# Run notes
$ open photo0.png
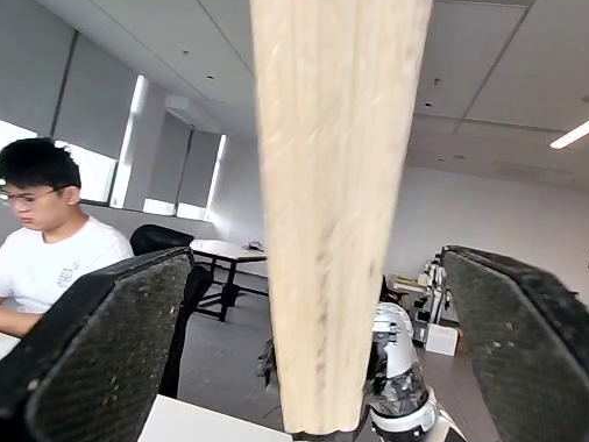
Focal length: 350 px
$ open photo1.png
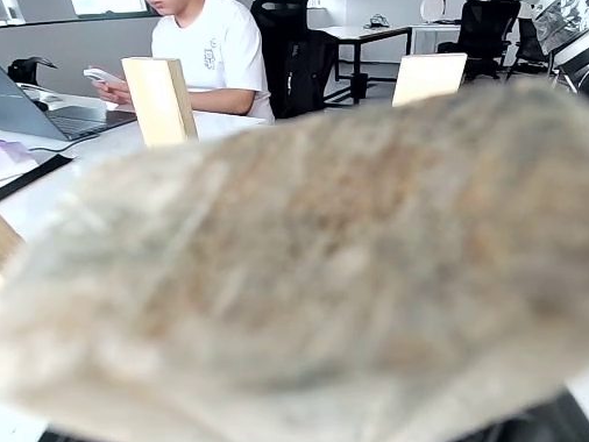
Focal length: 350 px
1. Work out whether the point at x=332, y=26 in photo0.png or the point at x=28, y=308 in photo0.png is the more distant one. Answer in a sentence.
The point at x=28, y=308 in photo0.png is the more distant one.
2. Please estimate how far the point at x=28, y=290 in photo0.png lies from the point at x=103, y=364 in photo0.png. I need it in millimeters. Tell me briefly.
roughly 1333 mm
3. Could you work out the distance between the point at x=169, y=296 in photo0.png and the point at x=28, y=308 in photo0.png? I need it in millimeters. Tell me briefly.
1333 mm
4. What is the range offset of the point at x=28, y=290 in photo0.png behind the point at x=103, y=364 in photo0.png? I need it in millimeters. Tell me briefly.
Approximately 1059 mm.
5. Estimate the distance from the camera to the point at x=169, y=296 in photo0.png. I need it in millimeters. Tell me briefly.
I'd estimate 87 mm.
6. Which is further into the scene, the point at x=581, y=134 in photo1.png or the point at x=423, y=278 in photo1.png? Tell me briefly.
The point at x=581, y=134 in photo1.png is deeper.
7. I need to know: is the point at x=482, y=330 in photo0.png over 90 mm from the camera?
no
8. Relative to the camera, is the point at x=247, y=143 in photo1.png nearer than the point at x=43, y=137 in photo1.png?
yes
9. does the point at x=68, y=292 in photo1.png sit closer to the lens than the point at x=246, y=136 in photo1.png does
yes
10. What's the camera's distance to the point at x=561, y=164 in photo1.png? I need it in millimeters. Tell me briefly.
Looks like 57 mm.
